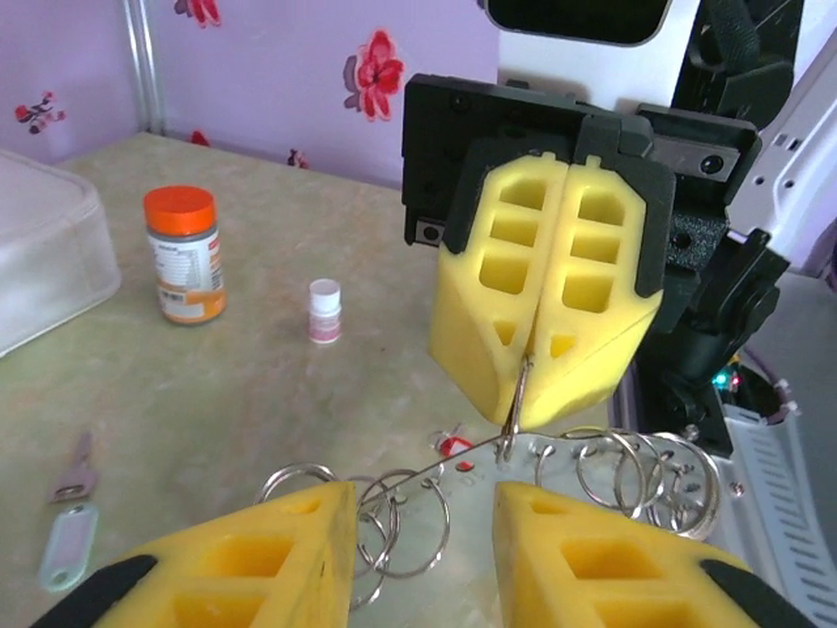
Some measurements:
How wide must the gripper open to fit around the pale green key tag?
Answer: roughly 2.4 centimeters
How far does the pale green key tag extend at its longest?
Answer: roughly 4.7 centimeters
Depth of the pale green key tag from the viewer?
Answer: roughly 27.3 centimeters
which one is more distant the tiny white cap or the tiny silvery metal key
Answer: the tiny white cap
